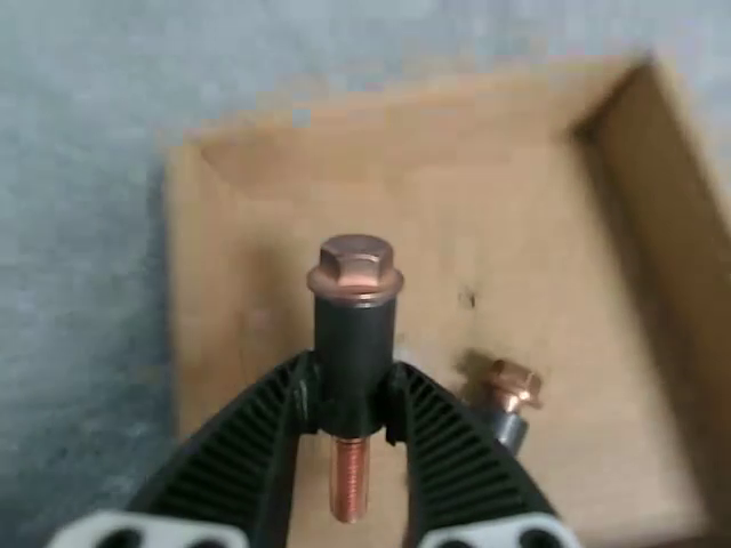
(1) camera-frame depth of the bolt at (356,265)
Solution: Depth: 0.11 metres.
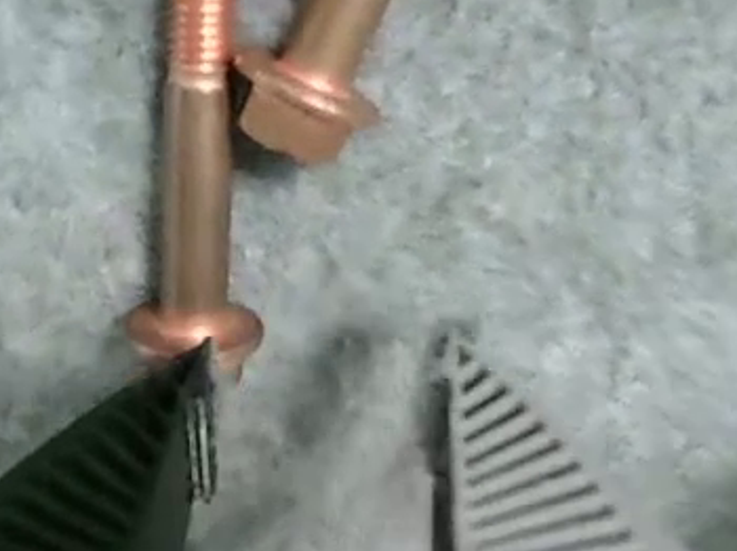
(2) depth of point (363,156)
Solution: Depth: 0.14 metres.
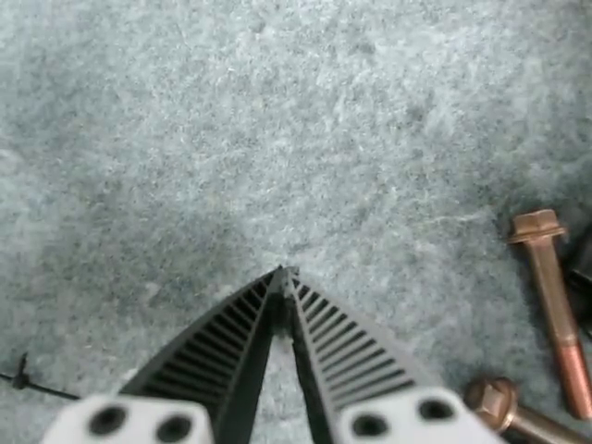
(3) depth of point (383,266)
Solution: Depth: 0.16 metres.
